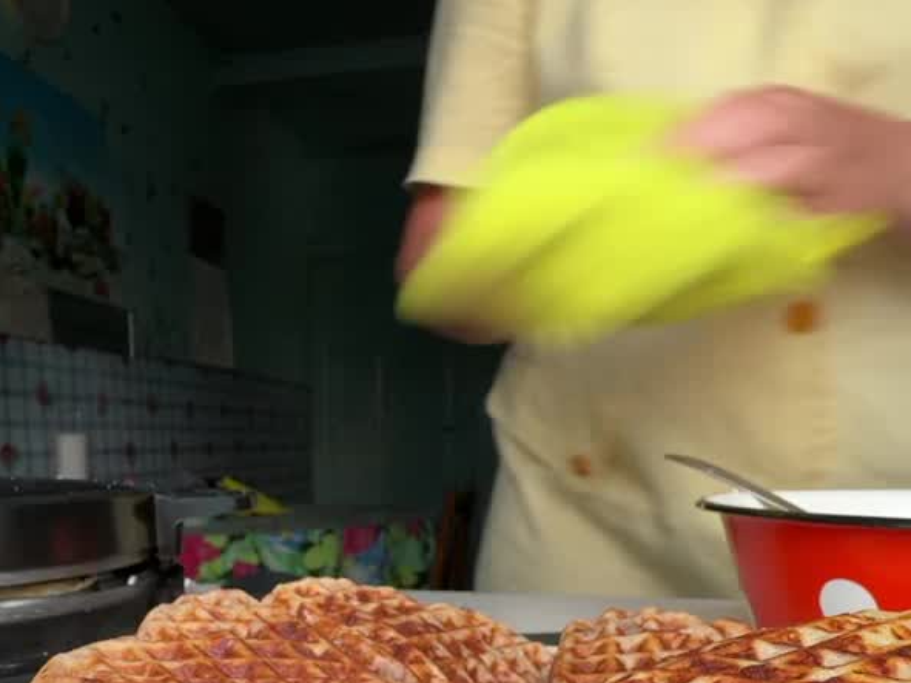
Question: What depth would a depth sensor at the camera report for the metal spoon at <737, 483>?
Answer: 50.7 centimeters

